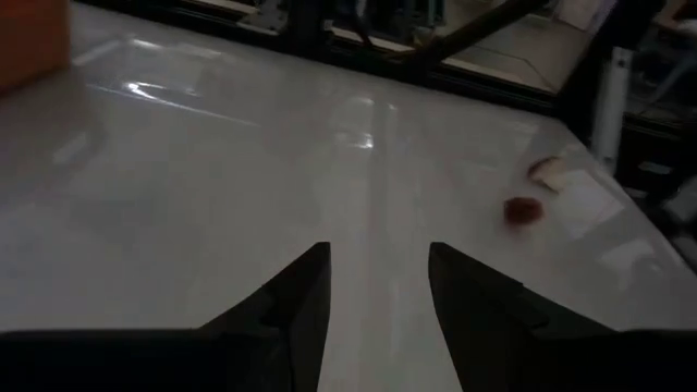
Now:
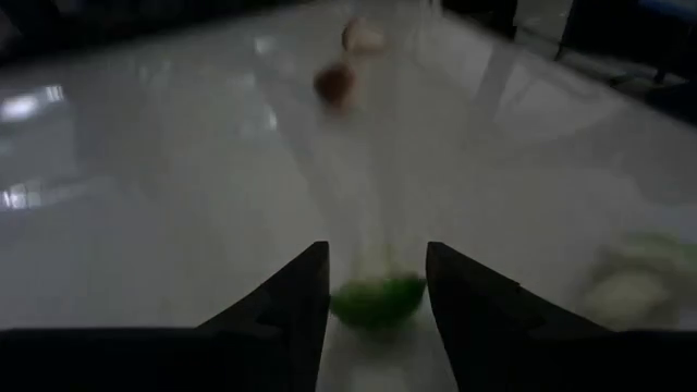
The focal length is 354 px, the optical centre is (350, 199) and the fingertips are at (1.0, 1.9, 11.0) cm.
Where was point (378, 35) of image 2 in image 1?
[562, 178]
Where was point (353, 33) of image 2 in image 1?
[547, 168]
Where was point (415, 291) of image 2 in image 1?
out of view
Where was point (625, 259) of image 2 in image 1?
out of view
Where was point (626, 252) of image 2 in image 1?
out of view
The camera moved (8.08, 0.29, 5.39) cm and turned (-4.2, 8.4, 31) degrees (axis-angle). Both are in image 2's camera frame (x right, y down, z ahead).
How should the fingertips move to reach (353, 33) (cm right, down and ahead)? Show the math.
Same point in image 1: (547, 168)
Lens distortion: small
Corrected for the turn = (547, 168) rotated by (4.2, -8.4, -31) degrees = (441, 65)
Disparity in x = 441 - 353 = 88 px
Pixels from centre = 441 - 350 = 91 px
Depth = (focal length · move right - pixels from centre · move ahead) / disparity = (354 · 8.08 - 91 · 5.39) / 88 = (2860.32 - 490.49) / 88 = 2369.83 / 88 = 26.9 cm
Right of the camera = (x - centre x) · depth / focal length = (353 - 350) · 26.9 / 354 = 0.2 cm
Down from the camera = (y - centre y) · depth / focal length = (33 - 199) · 26.9 / 354 = -12.6 cm
Offset = (right, down, depth) - fingertips = (0.2, -12.6, 26.9) - (1.0, 1.9, 11.0) = (-0.8, -14.5, 15.9) cm
Between the fingers? no
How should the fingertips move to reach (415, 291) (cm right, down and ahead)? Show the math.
Same point in image 1: out of view, so can't triangulate
Depth by eye ≈ 11.0 cm
Right of the camera = (x - centre x) · depth / focal length = (415 - 350) · 11.0 / 354 = 2.0 cm
Down from the camera = (y - centre y) · depth / focal length = (291 - 199) · 11.0 / 354 = 2.9 cm
Offset = (right, down, depth) - fingertips = (2.0, 2.9, 11.0) - (1.0, 1.9, 11.0) = (1.0, 1.0, 0.0) cm
Between the fingers? yes
